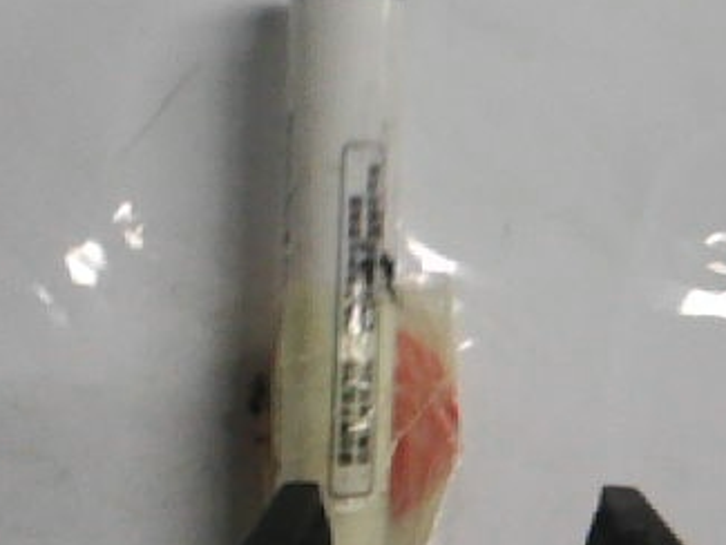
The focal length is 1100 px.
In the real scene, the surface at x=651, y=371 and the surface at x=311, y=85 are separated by 73 mm, point to point.
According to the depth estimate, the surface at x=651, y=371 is 173 mm from the camera.
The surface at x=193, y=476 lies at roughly 153 mm from the camera.
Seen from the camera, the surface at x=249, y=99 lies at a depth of 149 mm.
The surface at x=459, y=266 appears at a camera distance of 161 mm.
